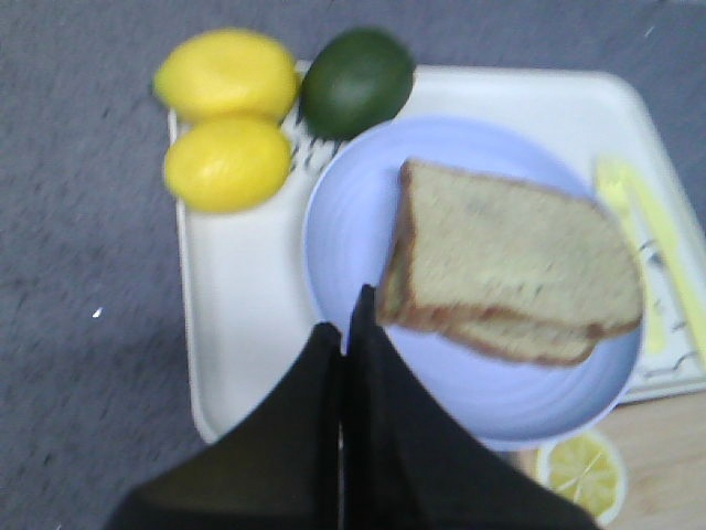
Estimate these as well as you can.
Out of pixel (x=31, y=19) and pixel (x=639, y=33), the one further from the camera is pixel (x=639, y=33).
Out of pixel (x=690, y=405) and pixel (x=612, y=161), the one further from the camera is pixel (x=612, y=161).
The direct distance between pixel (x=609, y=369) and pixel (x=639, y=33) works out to 0.354 m.
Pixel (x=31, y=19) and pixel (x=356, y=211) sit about 0.253 m from each other.
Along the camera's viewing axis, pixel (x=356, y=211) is 0.371 m out.
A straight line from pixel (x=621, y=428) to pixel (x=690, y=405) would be 0.059 m long.
